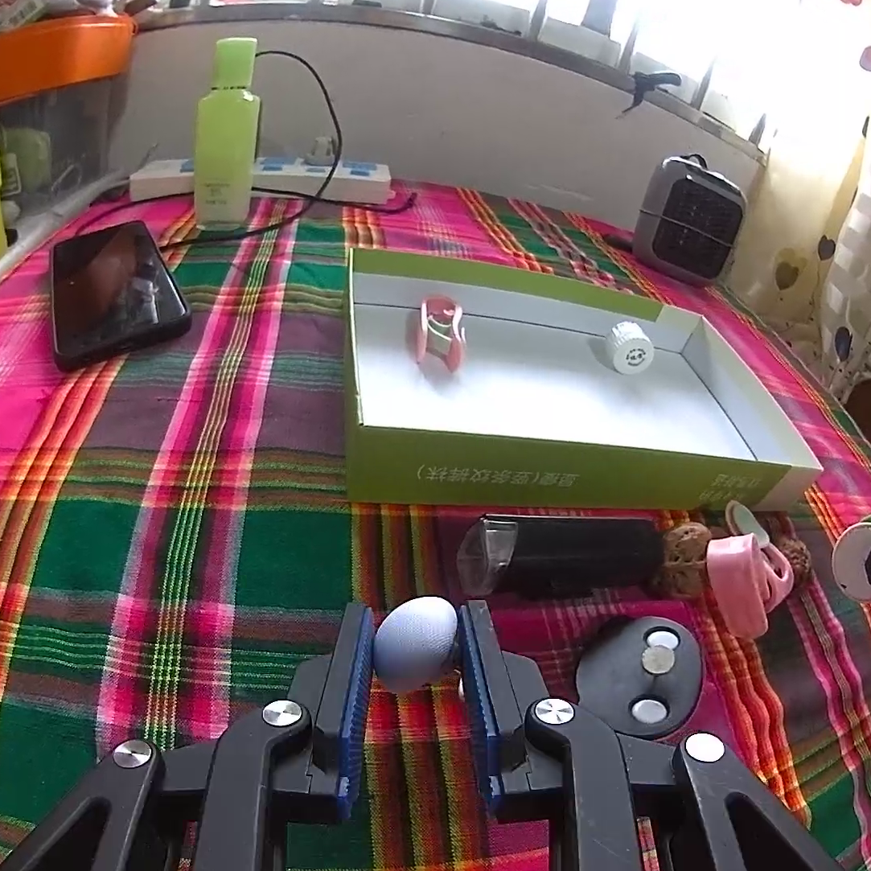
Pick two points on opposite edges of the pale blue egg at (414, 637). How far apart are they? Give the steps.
Actual size ≈ 2.2 cm
Edges: (412, 599), (418, 689)
Apparent size = √((418 - 412)² + (689 - 599)²) = 90 px
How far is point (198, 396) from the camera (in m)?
0.20
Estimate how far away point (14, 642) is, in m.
0.11
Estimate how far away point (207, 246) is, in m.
0.30
